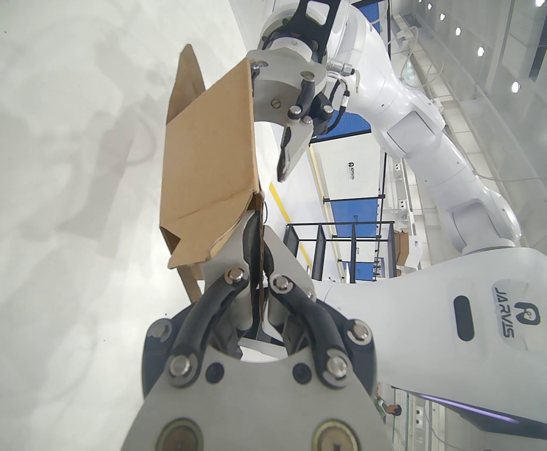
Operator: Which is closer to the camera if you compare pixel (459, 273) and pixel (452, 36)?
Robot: The nearer one is pixel (459, 273).
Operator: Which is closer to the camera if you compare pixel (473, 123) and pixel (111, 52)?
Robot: The nearer one is pixel (111, 52).
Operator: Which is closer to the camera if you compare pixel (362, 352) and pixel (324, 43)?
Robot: The nearer one is pixel (362, 352).
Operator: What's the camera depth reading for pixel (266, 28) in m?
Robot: About 0.194 m.
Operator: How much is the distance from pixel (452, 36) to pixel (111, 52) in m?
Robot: 6.575 m
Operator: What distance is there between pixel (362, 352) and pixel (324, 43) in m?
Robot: About 0.248 m apart.
